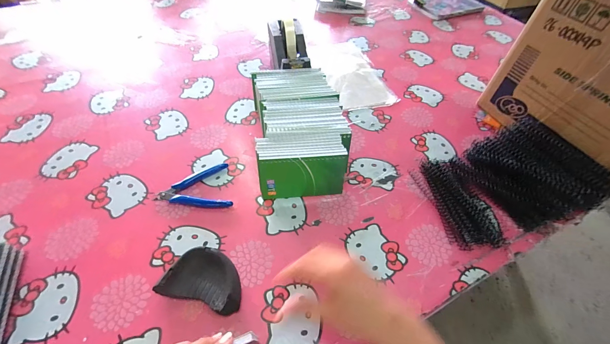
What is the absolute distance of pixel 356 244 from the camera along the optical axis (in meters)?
0.404

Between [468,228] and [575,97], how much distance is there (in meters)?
0.289

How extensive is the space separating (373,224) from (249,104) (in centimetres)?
36.1

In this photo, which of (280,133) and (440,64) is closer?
(280,133)

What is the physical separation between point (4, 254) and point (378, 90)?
0.685m

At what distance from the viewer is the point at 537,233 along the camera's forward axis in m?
0.424

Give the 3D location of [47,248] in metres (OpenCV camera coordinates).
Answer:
(-0.359, 0.107, 0.380)

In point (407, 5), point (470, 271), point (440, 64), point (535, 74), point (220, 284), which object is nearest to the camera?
point (220, 284)

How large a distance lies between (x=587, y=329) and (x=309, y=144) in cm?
152.4

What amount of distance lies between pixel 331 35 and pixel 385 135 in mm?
414

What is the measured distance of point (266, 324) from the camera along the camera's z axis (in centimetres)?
33.6

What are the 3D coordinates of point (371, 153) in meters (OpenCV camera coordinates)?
(0.126, -0.034, 0.516)

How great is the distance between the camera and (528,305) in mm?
1124

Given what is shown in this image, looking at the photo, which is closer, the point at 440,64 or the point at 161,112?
the point at 161,112

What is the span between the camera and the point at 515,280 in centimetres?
119.5

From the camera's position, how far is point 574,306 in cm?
117.2

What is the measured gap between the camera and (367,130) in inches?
21.81

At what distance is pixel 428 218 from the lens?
0.434 m

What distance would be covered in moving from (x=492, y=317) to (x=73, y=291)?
4.459ft

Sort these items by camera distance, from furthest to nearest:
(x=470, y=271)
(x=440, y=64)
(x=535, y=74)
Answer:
1. (x=440, y=64)
2. (x=535, y=74)
3. (x=470, y=271)

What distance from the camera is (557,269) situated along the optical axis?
3.997ft

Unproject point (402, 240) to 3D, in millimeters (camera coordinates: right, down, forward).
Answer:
(147, 102, 410)

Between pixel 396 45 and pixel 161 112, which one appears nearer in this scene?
pixel 161 112
